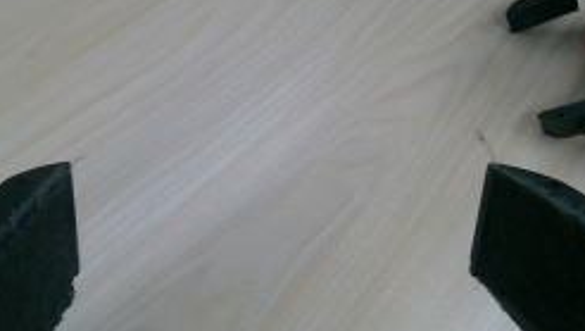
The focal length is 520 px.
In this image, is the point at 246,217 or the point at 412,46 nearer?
the point at 246,217

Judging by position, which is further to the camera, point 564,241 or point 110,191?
point 110,191

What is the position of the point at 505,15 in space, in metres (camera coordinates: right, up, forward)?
(0.147, 0.105, 0.379)

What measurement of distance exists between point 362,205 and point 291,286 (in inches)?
2.37

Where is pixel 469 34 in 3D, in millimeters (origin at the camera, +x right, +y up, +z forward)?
(118, 89, 364)

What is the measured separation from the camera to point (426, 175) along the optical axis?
29.9cm

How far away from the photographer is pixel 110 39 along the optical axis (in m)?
0.30

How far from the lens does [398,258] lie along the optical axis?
0.886 feet

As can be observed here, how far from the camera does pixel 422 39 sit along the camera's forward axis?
1.157 ft

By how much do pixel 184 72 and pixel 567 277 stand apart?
25.3cm

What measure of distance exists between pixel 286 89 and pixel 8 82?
0.524ft

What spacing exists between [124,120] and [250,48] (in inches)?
3.64

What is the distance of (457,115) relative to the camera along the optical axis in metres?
0.33

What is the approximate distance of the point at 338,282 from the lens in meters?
0.26

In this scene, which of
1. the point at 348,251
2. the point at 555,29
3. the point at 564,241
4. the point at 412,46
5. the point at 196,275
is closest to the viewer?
the point at 564,241

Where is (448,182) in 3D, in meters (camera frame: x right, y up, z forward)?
(0.085, -0.009, 0.299)

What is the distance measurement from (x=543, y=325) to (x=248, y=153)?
0.685 feet

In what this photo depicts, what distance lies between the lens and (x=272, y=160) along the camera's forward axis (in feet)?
0.93

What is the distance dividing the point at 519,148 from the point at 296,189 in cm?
14.1

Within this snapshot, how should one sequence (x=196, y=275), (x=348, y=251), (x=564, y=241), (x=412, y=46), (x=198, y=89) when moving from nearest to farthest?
(x=564, y=241) < (x=196, y=275) < (x=348, y=251) < (x=198, y=89) < (x=412, y=46)

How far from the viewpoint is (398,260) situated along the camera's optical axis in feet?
0.88

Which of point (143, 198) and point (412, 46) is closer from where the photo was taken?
point (143, 198)

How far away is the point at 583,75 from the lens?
36.5 cm
